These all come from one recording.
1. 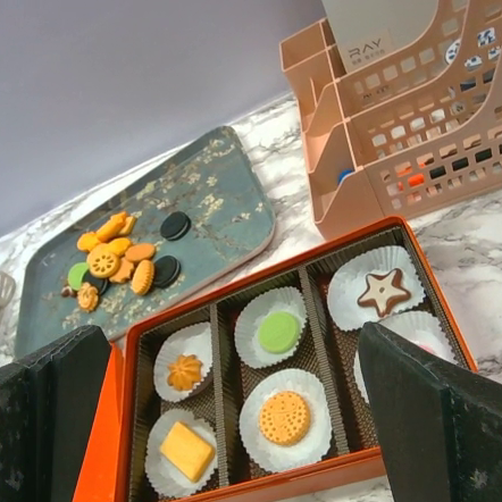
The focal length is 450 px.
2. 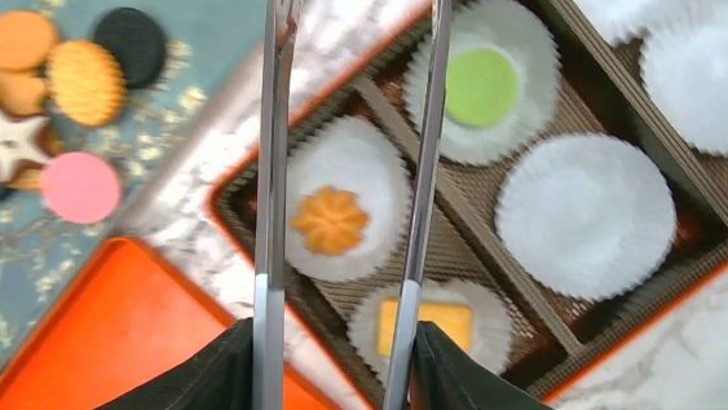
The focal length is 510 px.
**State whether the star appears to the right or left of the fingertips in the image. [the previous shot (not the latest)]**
right

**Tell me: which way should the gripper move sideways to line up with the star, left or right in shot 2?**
left

